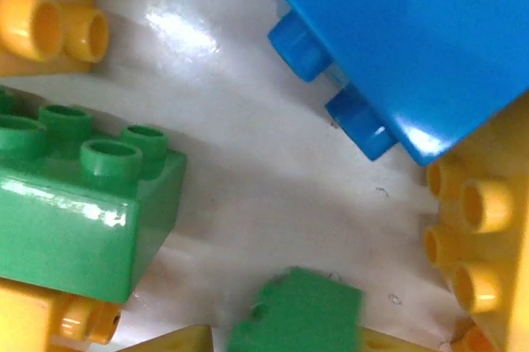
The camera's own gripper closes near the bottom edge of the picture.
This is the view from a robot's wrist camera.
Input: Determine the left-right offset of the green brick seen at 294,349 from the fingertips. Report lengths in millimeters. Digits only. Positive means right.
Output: +3
